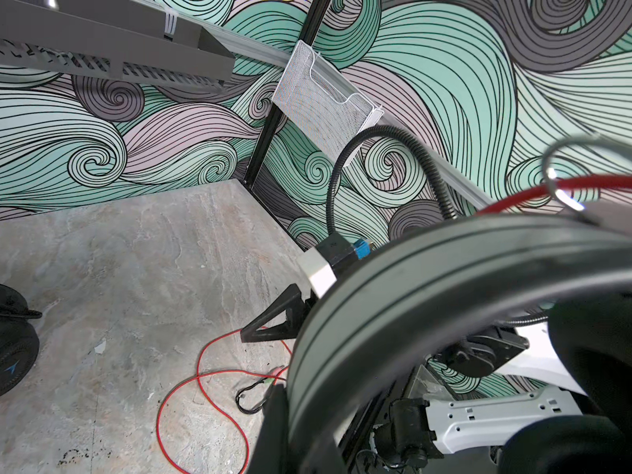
I want to know how far the spot at pixel <366, 58> is from the camera.
=> 685mm
Hey, which is nearer the camera, the spot at pixel <299, 109> or the spot at pixel <126, 33>?
=> The spot at pixel <126, 33>
In this photo, does the spot at pixel <121, 422> lie less than 100mm from the point the shot was taken from? Reply YES or NO.
=> NO
